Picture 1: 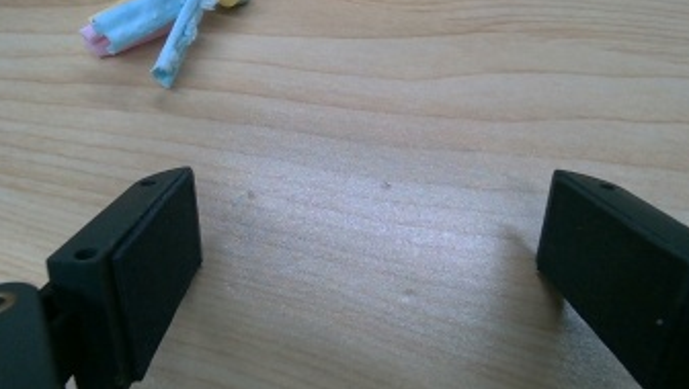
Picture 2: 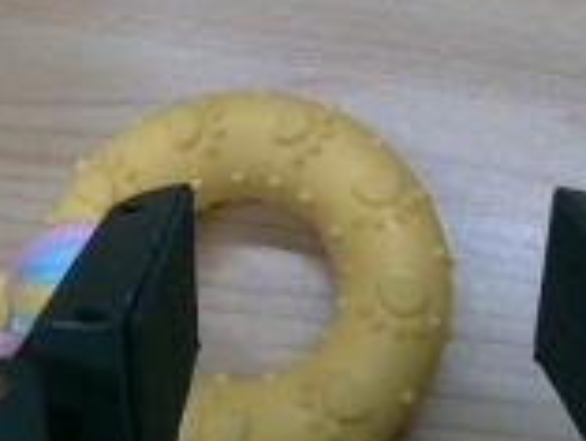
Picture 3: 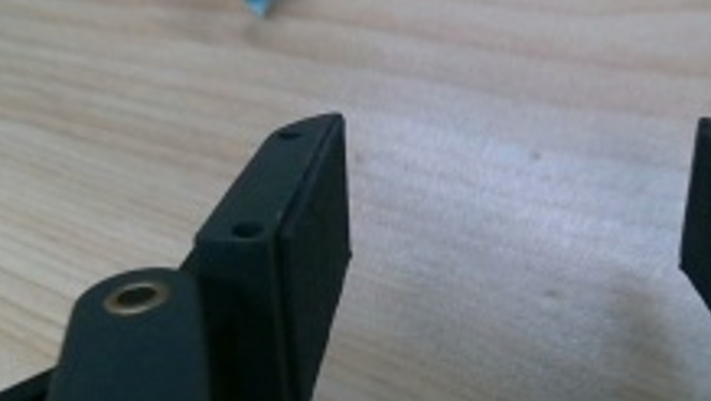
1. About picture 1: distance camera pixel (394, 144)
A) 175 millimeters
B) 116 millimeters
B
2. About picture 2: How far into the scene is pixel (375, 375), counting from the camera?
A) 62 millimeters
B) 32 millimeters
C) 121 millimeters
C
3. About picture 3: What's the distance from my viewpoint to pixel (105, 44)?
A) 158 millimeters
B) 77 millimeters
A
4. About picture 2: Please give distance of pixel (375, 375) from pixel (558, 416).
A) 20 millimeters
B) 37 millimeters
B
